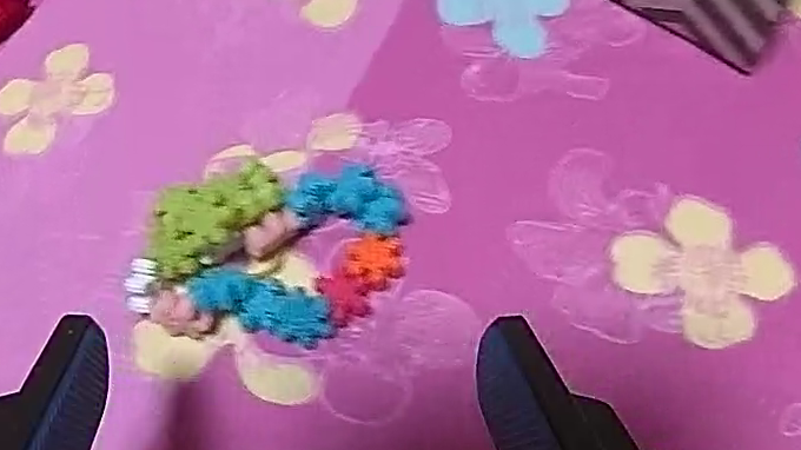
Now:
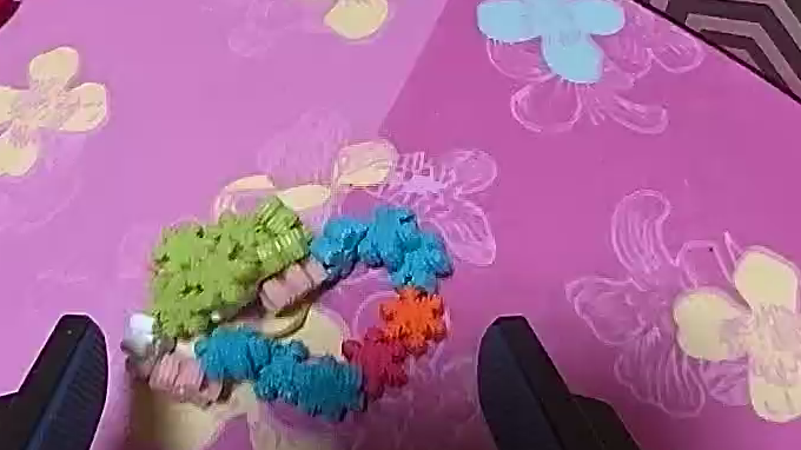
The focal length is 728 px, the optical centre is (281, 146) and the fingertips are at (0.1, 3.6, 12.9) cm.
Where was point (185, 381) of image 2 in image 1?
[180, 313]
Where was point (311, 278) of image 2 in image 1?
[286, 225]
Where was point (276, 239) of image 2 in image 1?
[255, 191]
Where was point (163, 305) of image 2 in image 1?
[160, 250]
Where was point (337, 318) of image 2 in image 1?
[310, 260]
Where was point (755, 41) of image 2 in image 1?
[687, 15]
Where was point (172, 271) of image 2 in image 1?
[168, 222]
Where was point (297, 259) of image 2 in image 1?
[273, 208]
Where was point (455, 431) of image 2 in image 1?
[413, 355]
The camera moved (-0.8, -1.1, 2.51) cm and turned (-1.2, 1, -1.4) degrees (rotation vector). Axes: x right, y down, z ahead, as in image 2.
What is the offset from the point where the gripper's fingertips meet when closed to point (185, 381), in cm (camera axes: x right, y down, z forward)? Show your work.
In image 1: (180, 313)
Lens distortion: small
With the camera's turn undone = (180, 313) rotated by (1.2, -1, 1.4) degrees = (164, 295)
Shift in y = 295 − 381 = -86 px
Pixels from centre = 295 − 146 = 149 px
Depth = (focal length × move down − pixels from centre × move ahead) ÷ shift = (728 × (-1.1) − 149 × 2.51) ÷ (-86) = (-800.8 − 373.99) ÷ (-86) = -1174.79 ÷ (-86) = 13.7 cm
Right of the camera ≈ -1.9 cm
Down from the camera ≈ 4.6 cm
Offset = (right, down, depth) − fingertips = (-1.9, 4.6, 13.7) − (0.1, 3.6, 12.9) = (-2.0, 1.0, 0.8) cm
If I closed now, would that point be between the fingertips? maybe
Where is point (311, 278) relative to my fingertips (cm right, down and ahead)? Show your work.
In image 1: (286, 225)
Lens distortion: small
With the camera's turn undone = (286, 225) rotated by (1.2, -1, 1.4) degrees = (272, 210)
Shift in y = 210 − 278 = -68 px
Pixels from centre = 210 − 146 = 64 px
Depth = (focal length × move down − pixels from centre × move ahead) ÷ shift = (728 × (-1.1) − 64 × 2.51) ÷ (-68) = (-800.8 − 160.64) ÷ (-68) = -961.44 ÷ (-68) = 14.1 cm
Right of the camera = (x − centre x) × depth ÷ focal length = (311 − 281) × 14.1 ÷ 728 = 0.6 cm
Down from the camera = (y − centre y) × depth ÷ focal length = (278 − 146) × 14.1 ÷ 728 = 2.6 cm
Offset = (right, down, depth) − fingertips = (0.6, 2.6, 14.1) − (0.1, 3.6, 12.9) = (0.5, -1.0, 1.2) cm
If I closed now, would that point be between the fingertips? maybe
